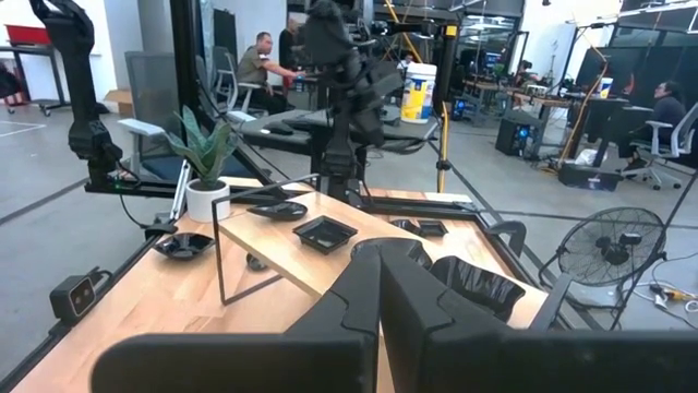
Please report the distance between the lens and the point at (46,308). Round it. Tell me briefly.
Estimated at 1.6 metres.
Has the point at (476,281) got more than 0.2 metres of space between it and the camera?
yep
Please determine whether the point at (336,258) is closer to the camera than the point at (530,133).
yep
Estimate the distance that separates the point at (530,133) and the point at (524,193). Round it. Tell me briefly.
Straight line: 1.5 metres.
